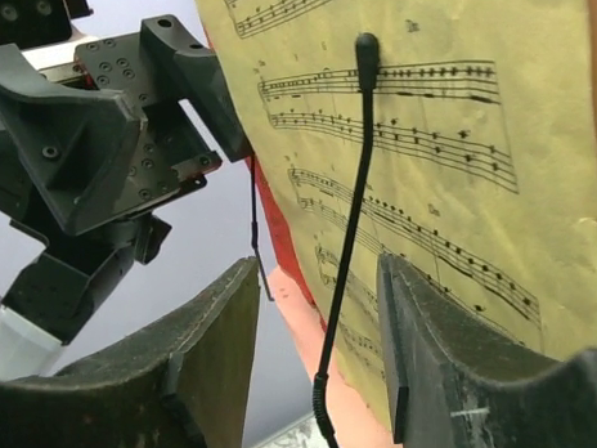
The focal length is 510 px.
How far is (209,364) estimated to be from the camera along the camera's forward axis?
0.300ft

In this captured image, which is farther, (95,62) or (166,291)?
(166,291)

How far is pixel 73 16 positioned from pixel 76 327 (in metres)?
0.215

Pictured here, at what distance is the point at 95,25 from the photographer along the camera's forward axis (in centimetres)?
68.6

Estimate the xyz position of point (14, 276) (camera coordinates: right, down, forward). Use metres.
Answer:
(-0.414, 0.076, 0.775)

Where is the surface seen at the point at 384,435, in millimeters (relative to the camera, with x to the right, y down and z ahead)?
(43, 105, 251)

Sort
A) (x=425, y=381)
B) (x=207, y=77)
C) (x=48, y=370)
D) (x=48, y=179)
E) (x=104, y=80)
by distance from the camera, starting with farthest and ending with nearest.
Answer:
1. (x=48, y=370)
2. (x=104, y=80)
3. (x=207, y=77)
4. (x=48, y=179)
5. (x=425, y=381)

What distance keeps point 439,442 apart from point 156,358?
4.2 cm

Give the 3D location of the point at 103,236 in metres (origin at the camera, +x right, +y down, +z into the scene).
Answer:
(-0.132, 0.008, 0.355)

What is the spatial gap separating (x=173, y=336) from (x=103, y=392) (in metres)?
0.034

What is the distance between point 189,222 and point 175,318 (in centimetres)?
74.3

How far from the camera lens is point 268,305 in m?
0.899

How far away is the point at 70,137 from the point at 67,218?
3.5cm

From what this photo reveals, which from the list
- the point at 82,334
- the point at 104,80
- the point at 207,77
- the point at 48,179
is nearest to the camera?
the point at 48,179

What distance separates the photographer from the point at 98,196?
222 mm

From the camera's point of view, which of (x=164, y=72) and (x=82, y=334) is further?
(x=82, y=334)

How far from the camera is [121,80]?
0.923ft

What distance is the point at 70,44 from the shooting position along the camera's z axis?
29.8cm

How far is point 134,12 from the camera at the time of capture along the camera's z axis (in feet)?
2.266

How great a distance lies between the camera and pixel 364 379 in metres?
0.259

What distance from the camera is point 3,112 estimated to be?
23.9cm

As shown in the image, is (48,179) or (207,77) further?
(207,77)

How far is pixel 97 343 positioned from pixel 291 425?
36.8 cm
